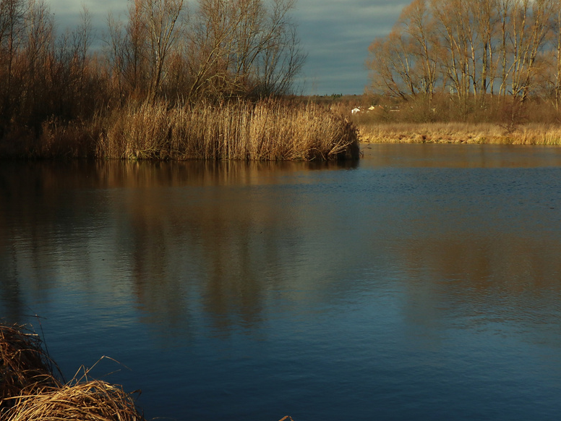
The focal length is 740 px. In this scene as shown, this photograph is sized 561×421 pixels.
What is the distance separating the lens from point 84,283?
6949mm

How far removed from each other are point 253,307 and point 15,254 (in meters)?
3.55

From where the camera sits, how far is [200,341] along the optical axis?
5.24m

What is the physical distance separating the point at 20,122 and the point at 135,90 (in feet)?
16.7

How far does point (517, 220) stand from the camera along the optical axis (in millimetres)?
11128

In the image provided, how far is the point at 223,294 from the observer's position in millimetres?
6657

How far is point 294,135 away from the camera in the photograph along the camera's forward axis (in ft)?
83.7

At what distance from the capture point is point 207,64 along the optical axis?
31.1m

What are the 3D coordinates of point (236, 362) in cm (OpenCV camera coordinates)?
(-28, 97, 477)

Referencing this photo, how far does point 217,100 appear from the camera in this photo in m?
30.6

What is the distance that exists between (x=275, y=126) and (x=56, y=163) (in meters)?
7.50

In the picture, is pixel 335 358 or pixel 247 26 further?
pixel 247 26

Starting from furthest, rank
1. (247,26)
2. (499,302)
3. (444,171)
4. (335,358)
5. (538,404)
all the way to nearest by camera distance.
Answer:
(247,26), (444,171), (499,302), (335,358), (538,404)

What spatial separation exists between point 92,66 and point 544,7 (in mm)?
29730

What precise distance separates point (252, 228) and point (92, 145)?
59.1 feet

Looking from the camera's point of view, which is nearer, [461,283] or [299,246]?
[461,283]

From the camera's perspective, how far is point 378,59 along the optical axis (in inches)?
1996

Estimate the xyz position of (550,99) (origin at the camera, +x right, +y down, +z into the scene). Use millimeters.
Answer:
(17529, -7234, 48654)

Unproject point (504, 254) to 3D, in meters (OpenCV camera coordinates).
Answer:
(2.52, 0.49, 8.42)

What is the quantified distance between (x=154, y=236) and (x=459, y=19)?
44.1 metres

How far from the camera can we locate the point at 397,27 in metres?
50.6

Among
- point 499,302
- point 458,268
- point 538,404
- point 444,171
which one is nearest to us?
point 538,404

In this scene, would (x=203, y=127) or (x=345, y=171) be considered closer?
(x=345, y=171)
